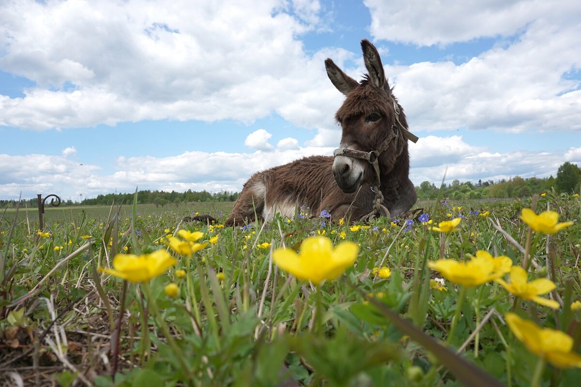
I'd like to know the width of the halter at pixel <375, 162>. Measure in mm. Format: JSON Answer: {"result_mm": 277}
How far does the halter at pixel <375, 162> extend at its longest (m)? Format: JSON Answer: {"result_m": 0.522}
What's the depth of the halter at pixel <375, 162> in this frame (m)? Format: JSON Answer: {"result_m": 1.775}
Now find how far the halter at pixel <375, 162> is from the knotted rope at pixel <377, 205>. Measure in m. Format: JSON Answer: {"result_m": 0.183}
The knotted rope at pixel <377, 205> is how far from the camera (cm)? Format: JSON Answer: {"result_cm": 175.5}
